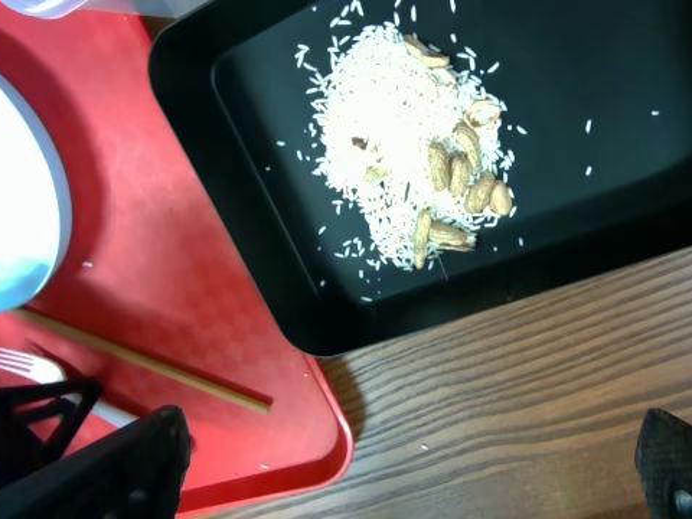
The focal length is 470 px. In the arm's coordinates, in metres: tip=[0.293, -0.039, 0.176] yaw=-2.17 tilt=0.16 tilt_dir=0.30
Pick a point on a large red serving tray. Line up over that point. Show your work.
Large red serving tray: pixel (149, 287)
Where the gripper would land: (454, 217)
Offset right in the picture ≈ -0.206 m
Offset up in the picture ≈ -0.058 m
Picture right, in the arm's axes = (cos(yaw), sin(yaw)) = (cos(-2.17), sin(-2.17)) = (-0.564, -0.826)
Picture up, in the arm's axes = (-sin(yaw), cos(yaw)) = (0.826, -0.564)
Move = offset right * picture right + offset up * picture up = -0.206 * (-0.564, -0.826) + (-0.058) * (0.826, -0.564) = (0.068, 0.203) m
Target = tip + move = (0.293, -0.039) + (0.068, 0.203) = (0.361, 0.164) m
Length of the move = sqrt(0.068^2 + 0.203^2) = 0.214 m
Lined up before the move (within 0.02 m)? 0.214 >= 0.02, so no
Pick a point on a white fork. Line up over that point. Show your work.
White fork: pixel (28, 365)
Where the gripper would land: (454, 217)
Offset right in the picture ≈ -0.326 m
Offset up in the picture ≈ -0.133 m
Picture right, in the arm's axes = (cos(yaw), sin(yaw)) = (cos(-2.17), sin(-2.17)) = (-0.564, -0.826)
Picture up, in the arm's axes = (-sin(yaw), cos(yaw)) = (0.826, -0.564)
Move = offset right * picture right + offset up * picture up = -0.326 * (-0.564, -0.826) + (-0.133) * (0.826, -0.564) = (0.074, 0.344) m
Target = tip + move = (0.293, -0.039) + (0.074, 0.344) = (0.367, 0.305) m
Length of the move = sqrt(0.074^2 + 0.344^2) = 0.352 m
Lined up before the move (within 0.02 m)? 0.352 >= 0.02, so no
